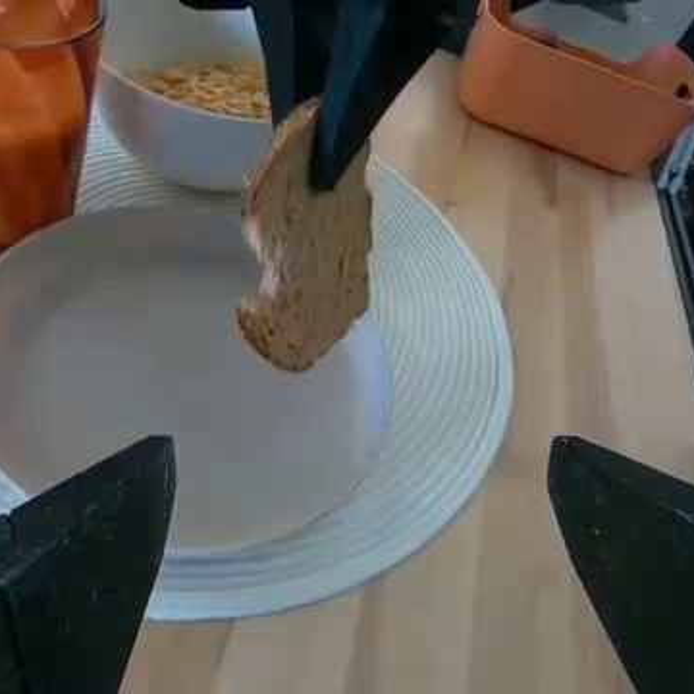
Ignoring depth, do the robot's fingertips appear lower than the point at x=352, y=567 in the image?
No.
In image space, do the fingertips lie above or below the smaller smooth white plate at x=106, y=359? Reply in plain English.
The fingertips appear below the smaller smooth white plate at x=106, y=359 in the shot.
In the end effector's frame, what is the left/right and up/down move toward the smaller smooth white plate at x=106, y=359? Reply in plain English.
Move the gripper 9.8 cm left and 4.0 cm down.
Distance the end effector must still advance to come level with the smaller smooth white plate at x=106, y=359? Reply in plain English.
Close to 15.8 cm.
